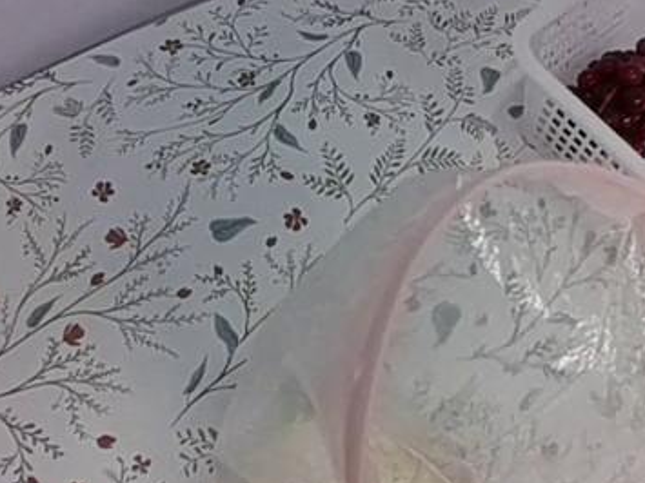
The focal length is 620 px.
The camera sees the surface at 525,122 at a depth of 45.7 centimeters.
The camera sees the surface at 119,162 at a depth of 44.5 centimeters.
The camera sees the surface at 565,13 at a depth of 41.6 centimeters.
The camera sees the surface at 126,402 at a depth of 37.2 centimeters.
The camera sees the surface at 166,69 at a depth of 48.6 centimeters.
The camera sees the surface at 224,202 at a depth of 43.8 centimeters.
